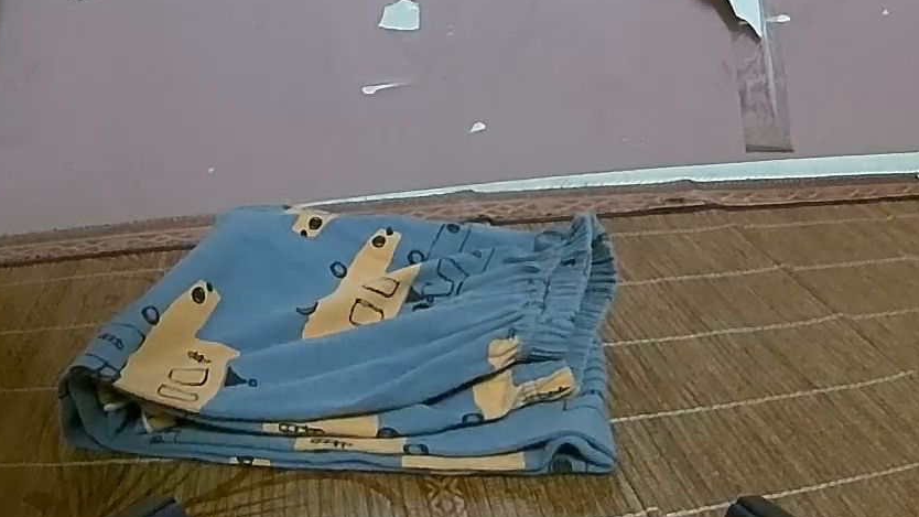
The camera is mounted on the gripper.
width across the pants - 197 mm
